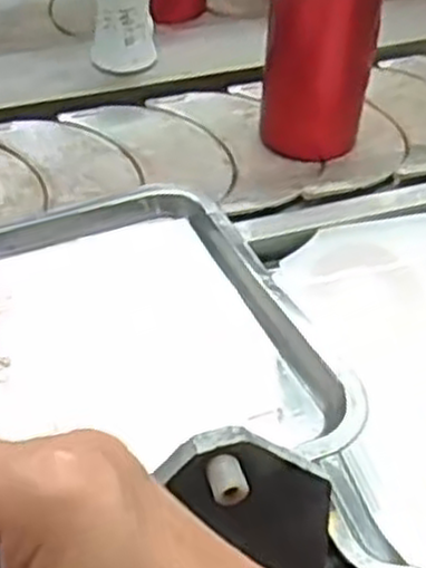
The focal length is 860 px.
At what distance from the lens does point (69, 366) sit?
19.42 inches

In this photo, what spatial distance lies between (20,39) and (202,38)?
0.597 feet

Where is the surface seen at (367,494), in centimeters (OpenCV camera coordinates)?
(8.6, 11.7, 48.0)

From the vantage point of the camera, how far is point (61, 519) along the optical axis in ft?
0.675

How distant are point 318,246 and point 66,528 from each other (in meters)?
0.432

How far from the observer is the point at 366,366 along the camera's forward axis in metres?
0.545

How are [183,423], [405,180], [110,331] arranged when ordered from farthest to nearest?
[405,180] → [110,331] → [183,423]

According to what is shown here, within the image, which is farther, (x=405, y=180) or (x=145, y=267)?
(x=405, y=180)

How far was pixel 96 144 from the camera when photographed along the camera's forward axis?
2.334 ft

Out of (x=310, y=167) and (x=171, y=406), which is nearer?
(x=171, y=406)

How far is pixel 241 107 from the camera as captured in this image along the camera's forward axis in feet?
2.488

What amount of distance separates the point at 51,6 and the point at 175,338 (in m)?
0.545

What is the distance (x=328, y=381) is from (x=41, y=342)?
17.0 cm

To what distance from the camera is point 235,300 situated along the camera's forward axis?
1.712ft

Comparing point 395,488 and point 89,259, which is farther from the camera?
point 89,259

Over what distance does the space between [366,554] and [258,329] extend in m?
0.140

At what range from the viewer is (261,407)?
0.466 meters

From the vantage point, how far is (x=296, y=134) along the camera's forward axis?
68.9cm

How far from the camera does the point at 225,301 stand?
1.717ft

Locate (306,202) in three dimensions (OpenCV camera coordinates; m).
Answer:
(0.071, -0.062, 0.657)

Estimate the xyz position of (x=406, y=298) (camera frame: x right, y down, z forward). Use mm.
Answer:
(135, 10, 601)

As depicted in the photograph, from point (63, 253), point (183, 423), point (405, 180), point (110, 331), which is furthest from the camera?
point (405, 180)

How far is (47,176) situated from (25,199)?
0.033 m
